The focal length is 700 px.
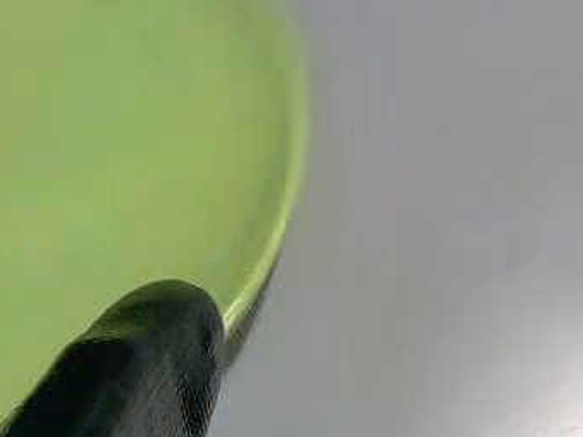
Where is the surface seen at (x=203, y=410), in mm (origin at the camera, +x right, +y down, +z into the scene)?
(-11, 25, 93)

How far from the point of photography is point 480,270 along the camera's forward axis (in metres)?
0.163

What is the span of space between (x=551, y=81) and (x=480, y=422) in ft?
0.357

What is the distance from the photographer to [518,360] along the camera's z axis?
0.489 ft

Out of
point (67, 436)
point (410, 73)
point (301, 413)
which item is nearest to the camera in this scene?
point (67, 436)

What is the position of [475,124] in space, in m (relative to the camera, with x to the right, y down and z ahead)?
(0.052, -0.026, 0.191)

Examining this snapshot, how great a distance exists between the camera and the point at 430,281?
163 millimetres

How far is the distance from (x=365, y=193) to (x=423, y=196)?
0.050 ft

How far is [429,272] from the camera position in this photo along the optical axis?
0.165m

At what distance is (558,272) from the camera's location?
160 millimetres

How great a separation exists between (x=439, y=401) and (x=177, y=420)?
0.081 meters

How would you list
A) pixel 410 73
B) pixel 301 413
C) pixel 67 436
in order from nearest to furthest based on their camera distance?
pixel 67 436
pixel 301 413
pixel 410 73

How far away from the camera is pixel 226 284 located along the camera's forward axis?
0.170m

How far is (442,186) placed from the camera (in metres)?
0.179

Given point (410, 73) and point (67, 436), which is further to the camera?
point (410, 73)

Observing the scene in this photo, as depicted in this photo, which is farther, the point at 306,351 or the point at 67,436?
the point at 306,351

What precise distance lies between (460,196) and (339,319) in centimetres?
4.5

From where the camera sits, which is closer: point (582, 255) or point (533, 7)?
point (582, 255)

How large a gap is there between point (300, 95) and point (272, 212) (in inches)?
1.55

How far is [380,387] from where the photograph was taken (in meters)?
0.151

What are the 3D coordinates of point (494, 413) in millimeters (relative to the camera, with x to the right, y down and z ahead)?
(43, 42, 143)

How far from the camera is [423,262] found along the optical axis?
166 mm

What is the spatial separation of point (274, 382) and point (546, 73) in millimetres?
123
